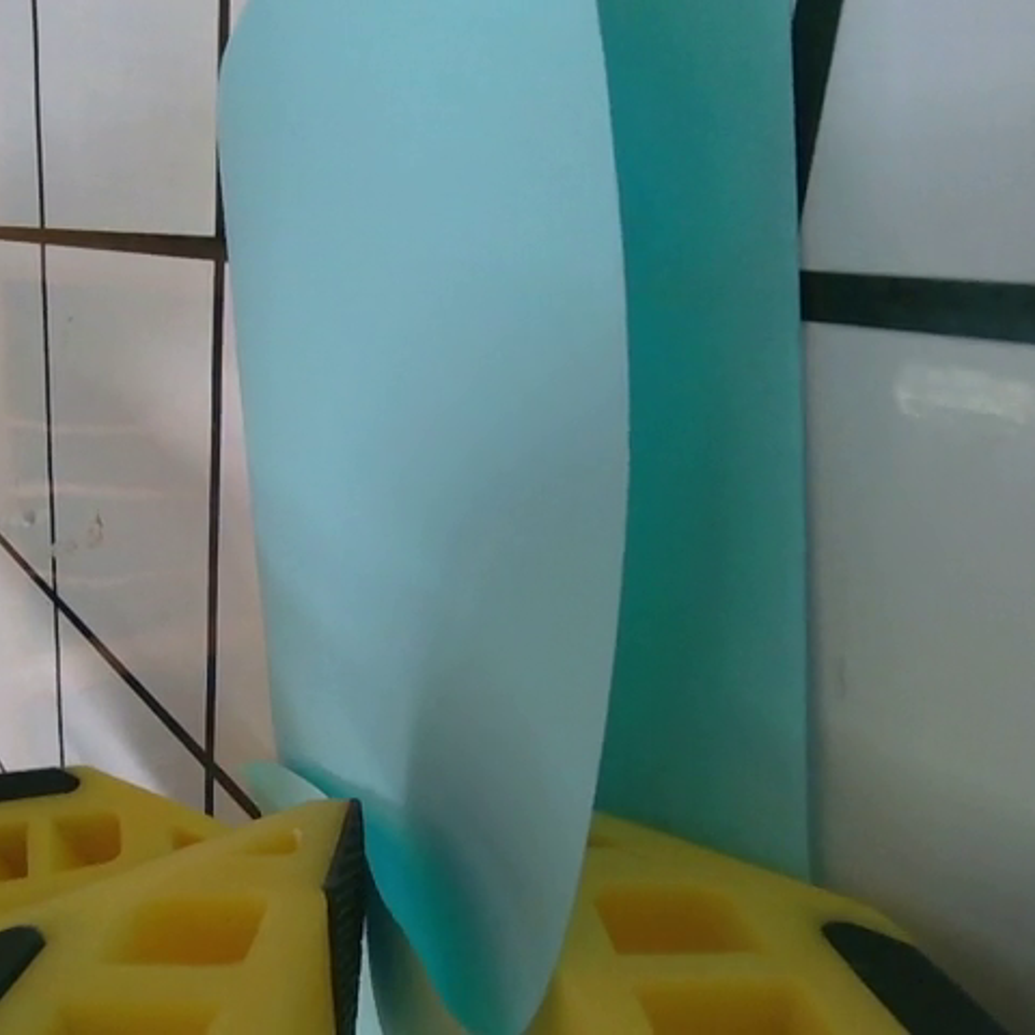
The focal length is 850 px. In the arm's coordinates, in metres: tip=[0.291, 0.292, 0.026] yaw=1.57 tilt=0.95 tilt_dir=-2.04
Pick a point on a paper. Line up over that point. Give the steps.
Paper: at (453, 432)
Spot straight below the gripper: (427, 841)
Error right in the image ≈ 0.007 m
Error up in the image ≈ 0.044 m
Image right, in the arm's axes = (cos(yaw), sin(yaw)) = (cos(1.57), sin(1.57)) = (0.001, 1.000)
Image up, in the arm's axes = (-sin(yaw), cos(yaw)) = (-1.000, 0.001)
Move = error right × image right + error up × image up = 0.007 × (0.001, 1.000) + 0.044 × (-1.000, 0.001) = (-0.044, 0.007) m
Target = tip + move = (0.291, 0.292) + (-0.044, 0.007) = (0.247, 0.299) m
Distance to move = √((-0.044)² + 0.007²) = 0.045 m
Already lined up (within 0.02 m)? 0.045 ≥ 0.02, so no
